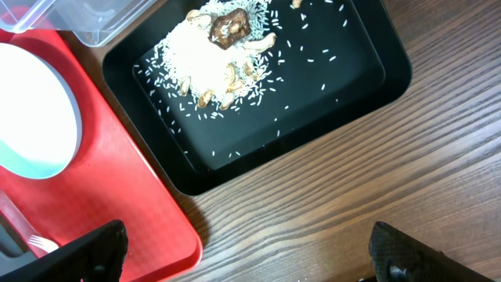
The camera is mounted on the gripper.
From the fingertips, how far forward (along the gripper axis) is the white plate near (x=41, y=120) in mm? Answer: About 261 millimeters.
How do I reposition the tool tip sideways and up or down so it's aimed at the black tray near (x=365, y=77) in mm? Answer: Correction is 119 millimeters right and 22 millimeters up.
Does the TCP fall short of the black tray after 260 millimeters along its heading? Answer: no
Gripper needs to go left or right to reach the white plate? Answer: The white plate? left.
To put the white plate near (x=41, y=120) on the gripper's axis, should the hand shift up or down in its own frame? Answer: It's down in the gripper's frame.
